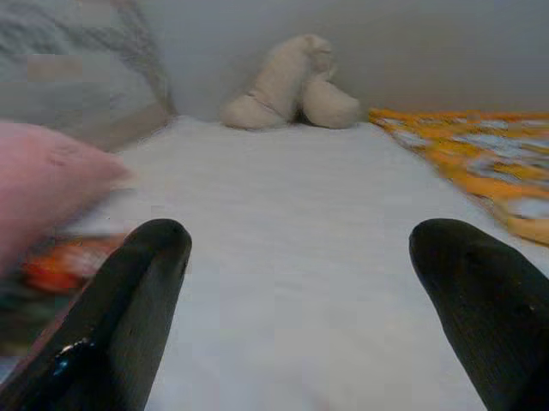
Query: What depth would a depth sensor at the camera report for the spot at (318,81)?
Result: Approximately 45.5 inches.
Query: What depth would a depth sensor at the camera report for the spot at (27,288)?
Result: Approximately 13.5 inches.
Query: What depth would a depth sensor at the camera report for the spot at (500,321)?
Result: Approximately 2.6 inches.
Query: What depth would a depth sensor at the camera report for the spot at (39,188)?
Result: Approximately 16.4 inches.
Query: What depth would a depth sensor at the camera report for the spot at (315,233)?
Result: Approximately 19.4 inches.
